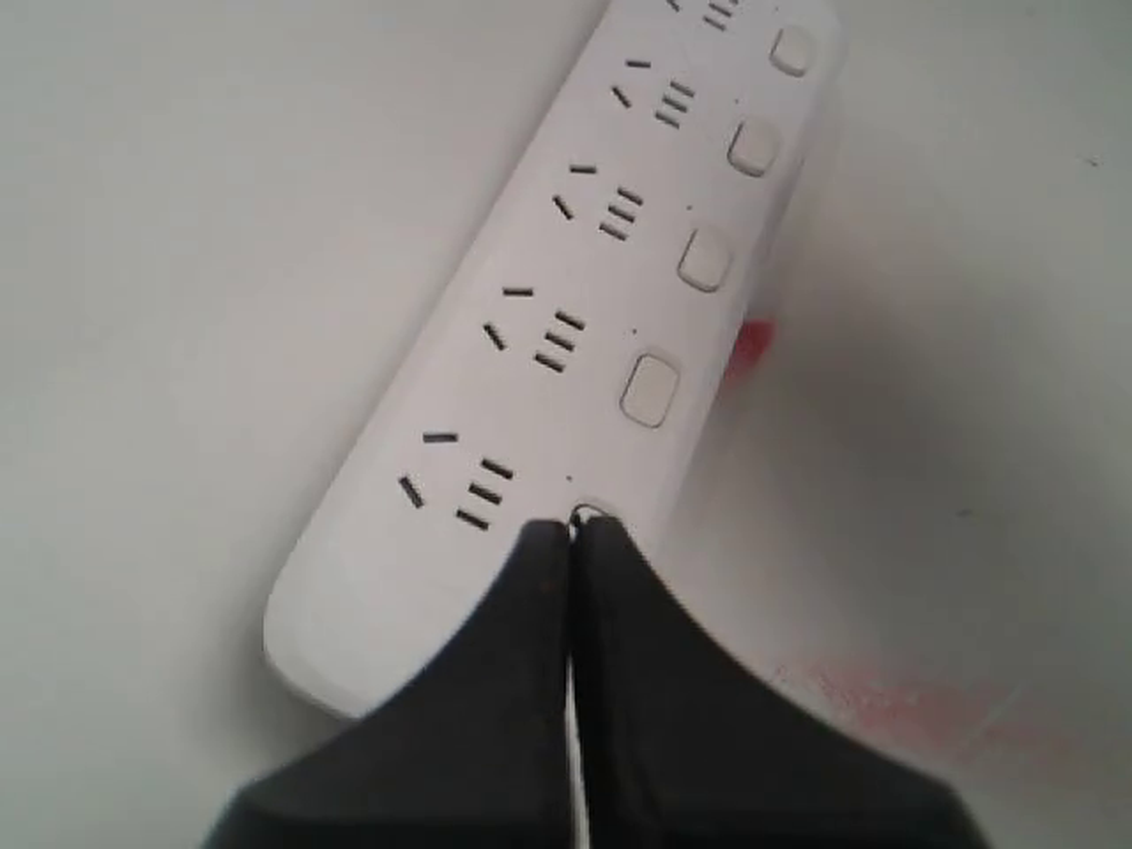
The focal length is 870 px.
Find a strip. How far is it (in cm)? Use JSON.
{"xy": [464, 379], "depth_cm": 21.5}
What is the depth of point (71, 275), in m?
0.235
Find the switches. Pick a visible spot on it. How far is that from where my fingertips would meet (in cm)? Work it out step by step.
Where the fingertips would meet: pixel (575, 617), depth: about 12.0 cm
Switches: pixel (653, 391), depth: about 22.7 cm
Forward = object depth - fingertip depth = 22.7 - 12.0 = 10.7 cm
Right of the fingertips: about 2.2 cm
Down from the fingertips: about -3.0 cm
Straight-line distance = sqrt(forward^2 + right^2 + down^2) = sqrt(10.7^2 + 2.2^2 + (-3.0)^2) = 11.3 cm
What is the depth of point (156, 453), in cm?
22.2
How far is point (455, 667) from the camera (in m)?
0.078
